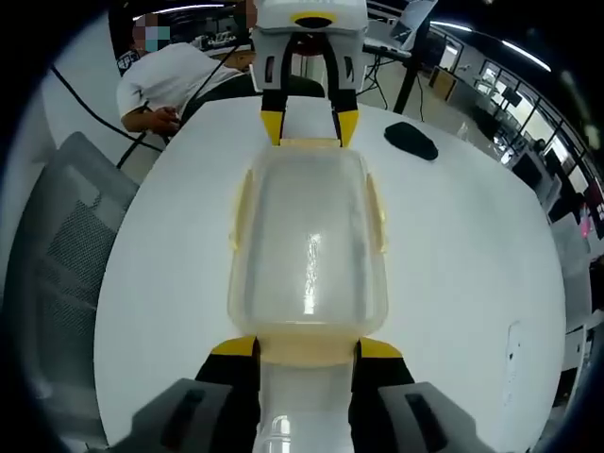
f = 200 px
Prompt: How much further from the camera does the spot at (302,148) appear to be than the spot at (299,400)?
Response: Around 5.2 cm deeper.

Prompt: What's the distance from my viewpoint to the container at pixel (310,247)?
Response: Around 14.3 cm.

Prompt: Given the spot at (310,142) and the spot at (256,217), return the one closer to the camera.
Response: The spot at (256,217) sits closer.

